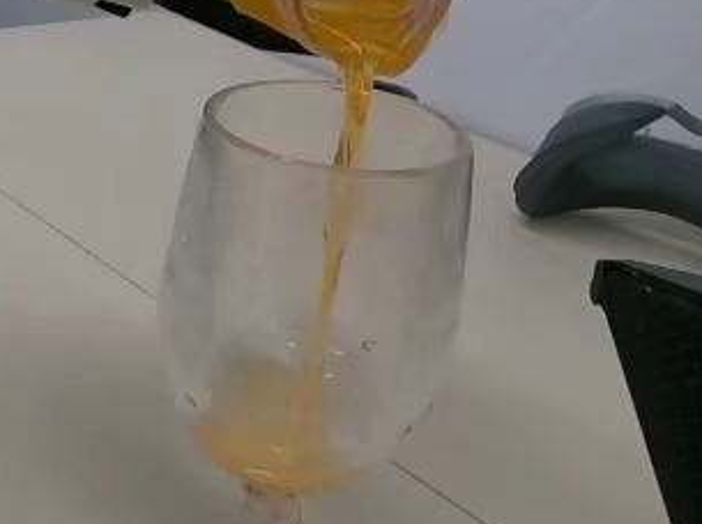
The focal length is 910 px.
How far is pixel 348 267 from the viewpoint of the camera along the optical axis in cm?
19.3

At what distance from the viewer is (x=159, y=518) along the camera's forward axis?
31.7cm

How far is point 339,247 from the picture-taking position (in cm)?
19.1

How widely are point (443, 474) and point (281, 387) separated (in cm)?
18.5

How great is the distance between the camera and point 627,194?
0.600m

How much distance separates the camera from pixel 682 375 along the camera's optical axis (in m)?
0.092

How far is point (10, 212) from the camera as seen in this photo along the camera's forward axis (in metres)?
0.496

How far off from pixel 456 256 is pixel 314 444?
53mm

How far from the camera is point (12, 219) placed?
488mm

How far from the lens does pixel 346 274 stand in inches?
7.63

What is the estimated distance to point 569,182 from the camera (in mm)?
597

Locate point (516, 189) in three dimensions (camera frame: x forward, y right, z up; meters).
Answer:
(0.608, 0.104, 0.047)

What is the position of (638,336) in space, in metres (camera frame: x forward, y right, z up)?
(0.100, 0.029, -0.008)

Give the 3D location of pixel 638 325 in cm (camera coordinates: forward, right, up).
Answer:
(10.0, 2.9, -0.6)
